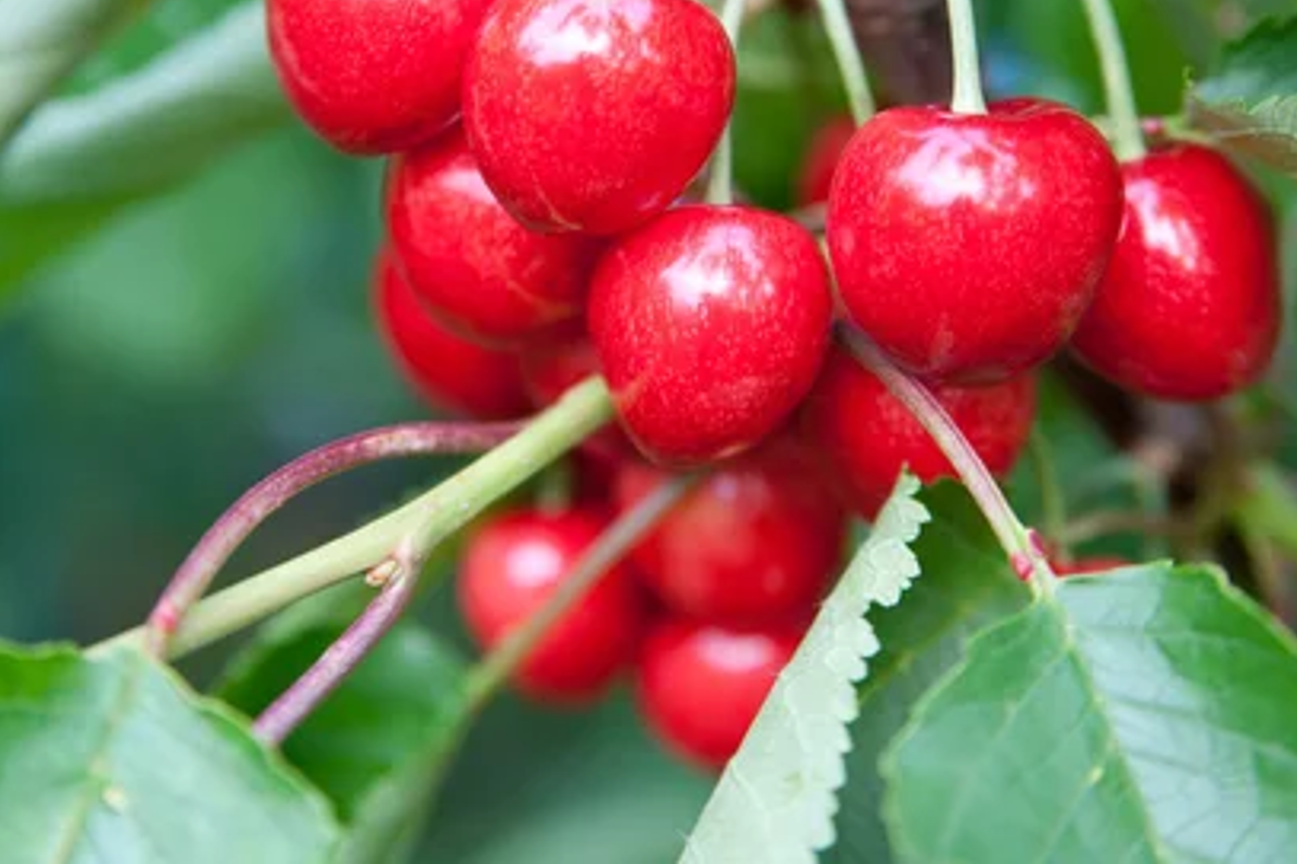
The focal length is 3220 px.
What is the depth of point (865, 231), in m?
0.249
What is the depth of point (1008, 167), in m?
0.245
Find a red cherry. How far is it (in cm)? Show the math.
Location: (973, 234)
Edges: (842, 301), (1110, 157)
Span in pixels = sqrt((1110 - 842)^2 + (301 - 157)^2) = 304 px
Actual span ≈ 2.3 cm
Distance = focal length * actual span / span in pixels = 3220 * 2.3 / 304 = 24.4 cm
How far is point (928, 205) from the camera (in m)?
0.245
